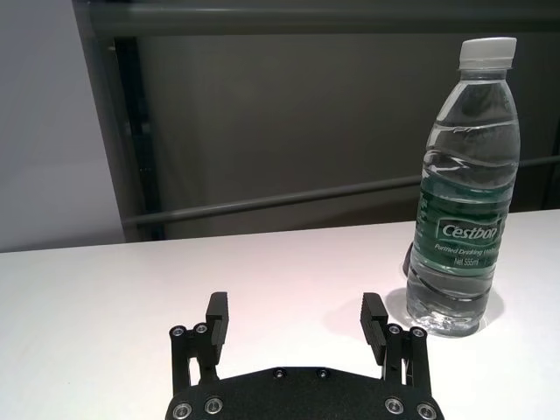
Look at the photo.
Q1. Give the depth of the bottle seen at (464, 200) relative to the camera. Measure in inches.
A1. 9.4 inches

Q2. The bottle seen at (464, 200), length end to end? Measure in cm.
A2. 22.2 centimetres

